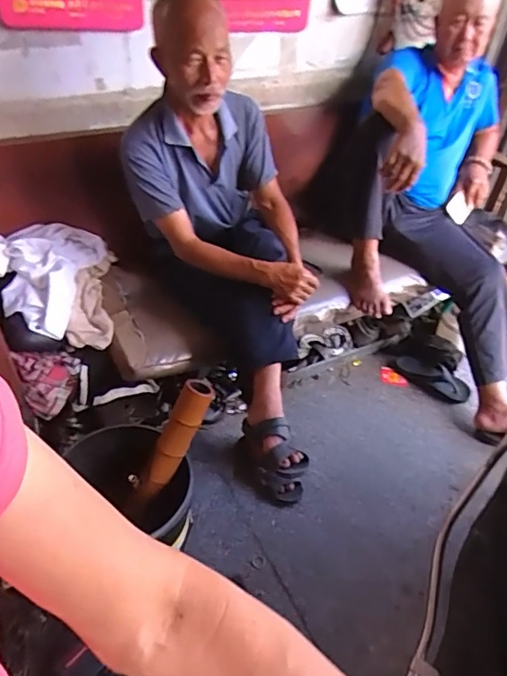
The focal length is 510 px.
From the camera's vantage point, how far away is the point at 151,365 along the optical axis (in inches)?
51.75

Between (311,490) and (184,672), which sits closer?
(184,672)

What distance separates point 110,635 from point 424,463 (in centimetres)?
145.3

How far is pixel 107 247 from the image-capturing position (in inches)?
62.52

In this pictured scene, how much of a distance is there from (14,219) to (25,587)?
4.928 feet

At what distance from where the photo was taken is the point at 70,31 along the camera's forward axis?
136.7 centimetres

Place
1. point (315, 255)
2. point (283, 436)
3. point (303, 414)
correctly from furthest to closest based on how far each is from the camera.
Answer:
point (315, 255) → point (303, 414) → point (283, 436)

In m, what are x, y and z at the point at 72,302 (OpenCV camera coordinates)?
(-0.491, -0.096, 1.378)

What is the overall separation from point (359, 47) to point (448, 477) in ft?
5.582

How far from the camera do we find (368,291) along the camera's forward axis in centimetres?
154.9

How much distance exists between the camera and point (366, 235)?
156.5cm

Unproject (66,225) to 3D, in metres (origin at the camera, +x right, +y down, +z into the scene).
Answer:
(-0.568, -0.343, 1.547)

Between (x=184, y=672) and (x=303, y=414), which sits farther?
(x=303, y=414)

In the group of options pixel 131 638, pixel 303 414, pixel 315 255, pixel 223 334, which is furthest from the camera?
pixel 315 255

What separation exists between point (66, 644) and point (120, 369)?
0.625 m

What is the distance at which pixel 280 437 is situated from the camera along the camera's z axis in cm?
117.9

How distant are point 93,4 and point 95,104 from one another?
24.5 centimetres

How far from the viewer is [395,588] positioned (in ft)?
4.142

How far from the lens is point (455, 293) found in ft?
5.657

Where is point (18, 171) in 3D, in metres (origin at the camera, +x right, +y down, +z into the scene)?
(-0.696, -0.494, 1.505)

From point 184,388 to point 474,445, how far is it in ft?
3.421

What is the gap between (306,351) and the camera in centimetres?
183.5

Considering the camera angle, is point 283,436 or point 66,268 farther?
point 66,268
